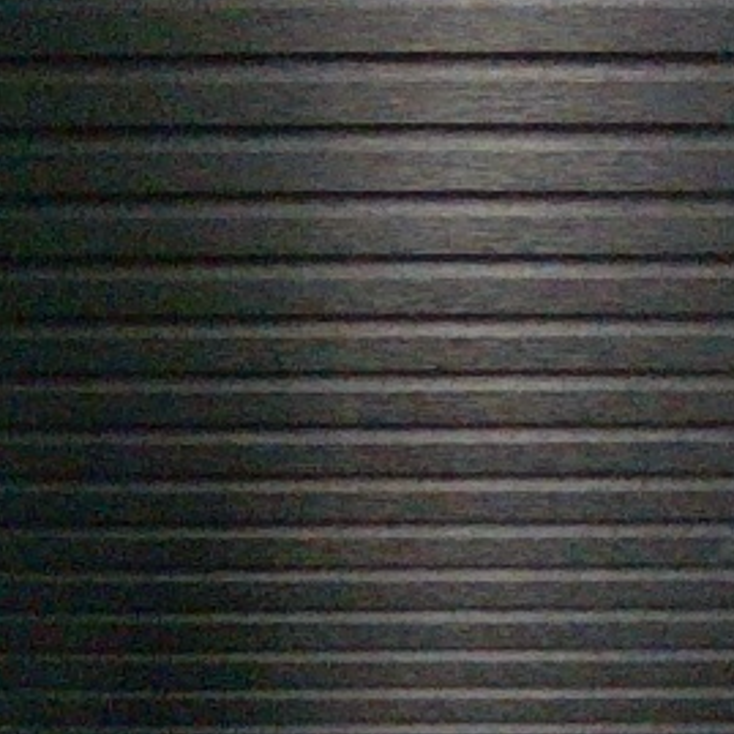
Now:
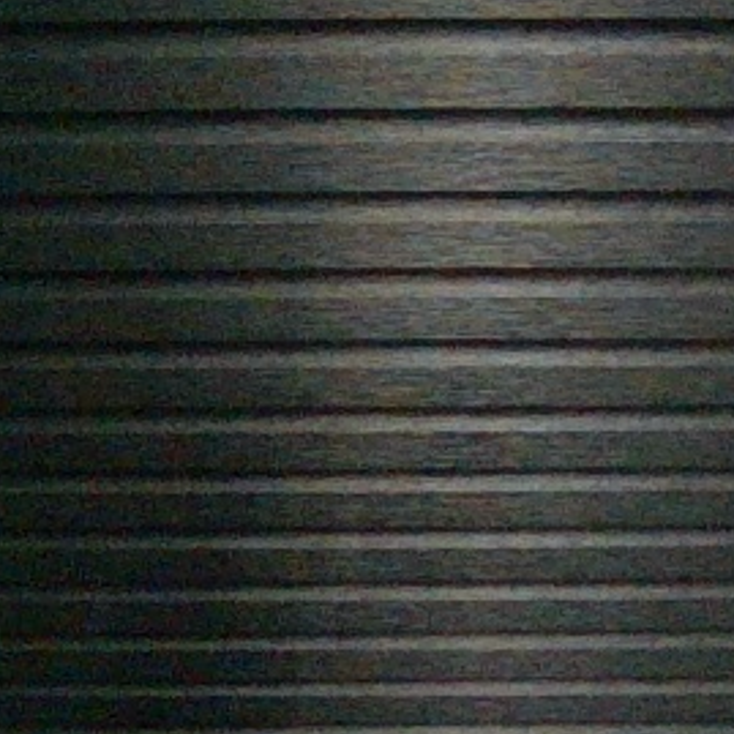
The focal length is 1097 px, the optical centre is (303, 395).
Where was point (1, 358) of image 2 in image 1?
[29, 334]
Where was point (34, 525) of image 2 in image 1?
[54, 473]
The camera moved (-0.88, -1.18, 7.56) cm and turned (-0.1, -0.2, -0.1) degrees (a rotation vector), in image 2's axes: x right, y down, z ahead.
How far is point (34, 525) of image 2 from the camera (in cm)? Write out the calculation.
Match in image 1: (54, 473)
Lens distortion: small
Corrected for the turn = (54, 473) rotated by (0.1, 0.2, 0.1) degrees = (58, 471)
Parallax in y = 471 - 525 = -54 px
Pixels from centre = 471 - 395 = 76 px
Depth = (focal length * move down - pixels from centre * move ahead) / parallax = (1097 * (-1.18) - 76 * 7.56) / (-54) = (-1294.46 - 574.56) / (-54) = -1869.02 / (-54) = 34.6 cm
